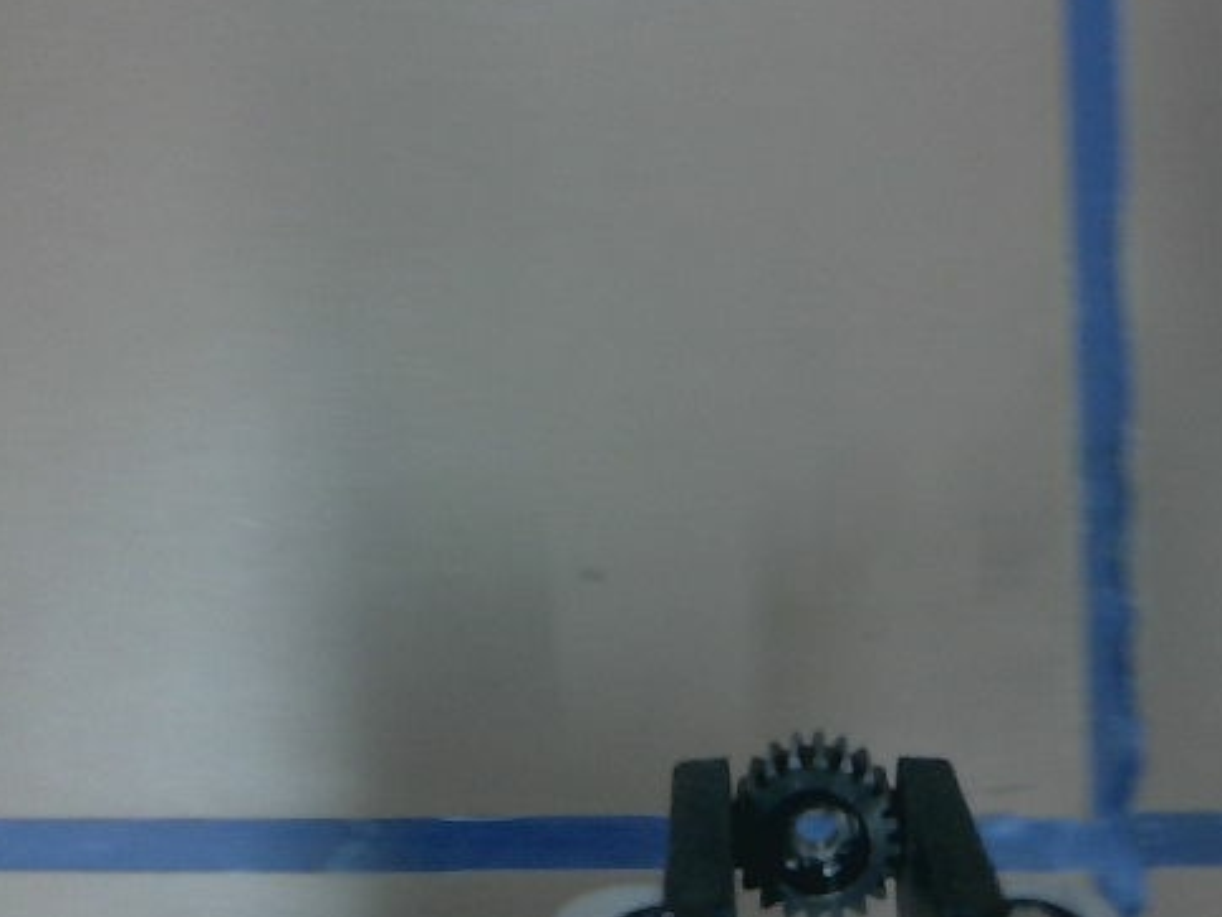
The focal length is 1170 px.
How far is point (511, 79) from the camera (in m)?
0.22
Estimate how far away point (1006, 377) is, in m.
0.22
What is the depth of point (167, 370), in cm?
22.6
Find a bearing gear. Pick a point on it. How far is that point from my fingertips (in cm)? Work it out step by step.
Where the fingertips would meet: pixel (812, 834), depth ≈ 16.0 cm
Bearing gear: pixel (819, 832), depth ≈ 14.4 cm
Ahead = object depth - fingertip depth = 14.4 - 16.0 = -1.6 cm
Right of the fingertips ≈ 0.0 cm
Down from the fingertips ≈ -0.6 cm
Straight-line distance = √(ahead² + right² + down²) = √((-1.6)² + 0.0² + (-0.6)²) = 1.7 cm
